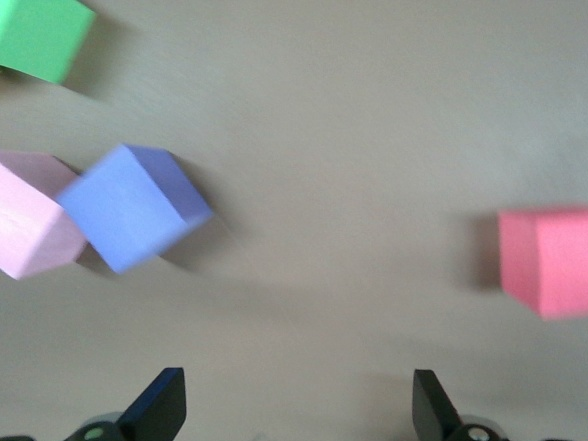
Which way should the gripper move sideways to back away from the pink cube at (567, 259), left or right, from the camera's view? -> left
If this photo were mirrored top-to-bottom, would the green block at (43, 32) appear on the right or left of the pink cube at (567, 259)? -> left
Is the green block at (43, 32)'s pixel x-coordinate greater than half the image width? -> no
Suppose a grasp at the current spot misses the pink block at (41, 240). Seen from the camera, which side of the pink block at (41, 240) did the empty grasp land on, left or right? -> right
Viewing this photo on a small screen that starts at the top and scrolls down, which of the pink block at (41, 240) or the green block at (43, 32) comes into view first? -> the green block
